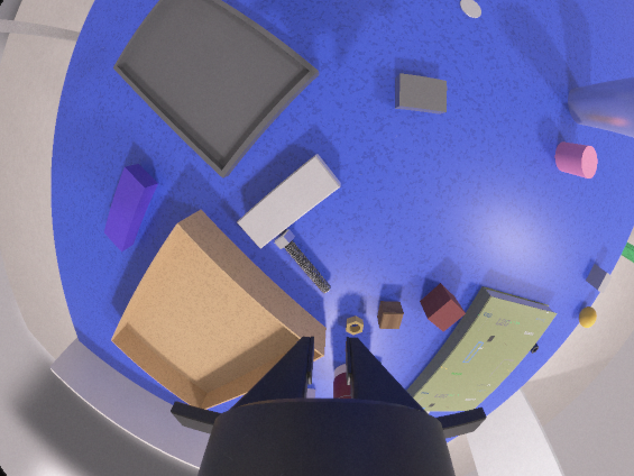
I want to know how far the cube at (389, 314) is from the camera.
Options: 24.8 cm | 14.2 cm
24.8 cm
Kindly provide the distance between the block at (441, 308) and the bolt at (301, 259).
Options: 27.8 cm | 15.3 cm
15.3 cm
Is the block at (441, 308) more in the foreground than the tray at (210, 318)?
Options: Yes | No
Yes
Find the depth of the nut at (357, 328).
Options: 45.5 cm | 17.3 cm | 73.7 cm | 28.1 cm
28.1 cm
